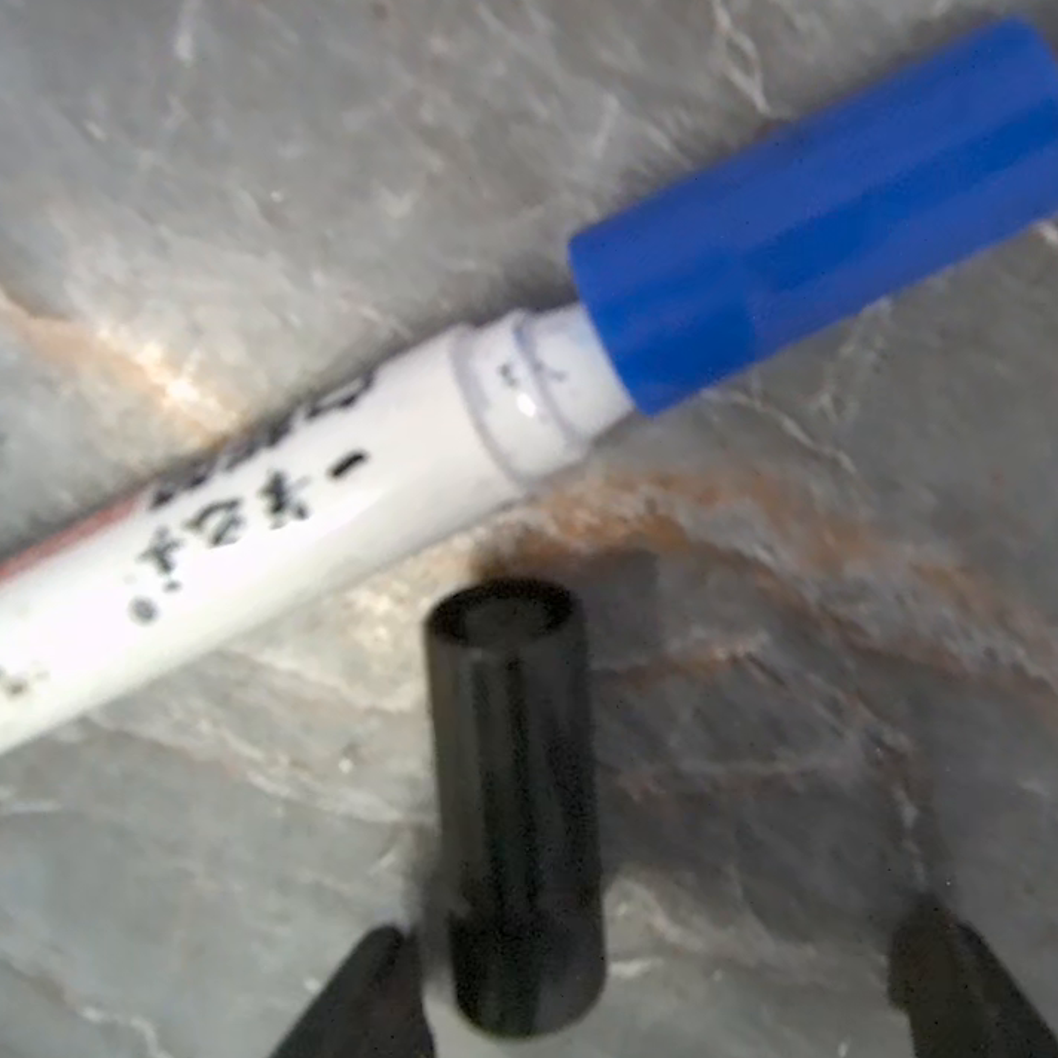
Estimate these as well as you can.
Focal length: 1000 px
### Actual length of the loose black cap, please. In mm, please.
It comes to about 37 millimetres.

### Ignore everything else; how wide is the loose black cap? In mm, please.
The loose black cap: about 13 millimetres.

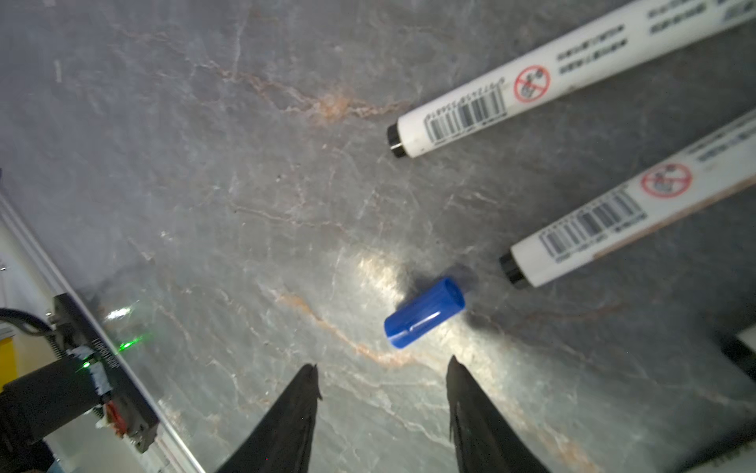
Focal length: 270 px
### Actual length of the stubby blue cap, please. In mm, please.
It comes to about 37 millimetres.

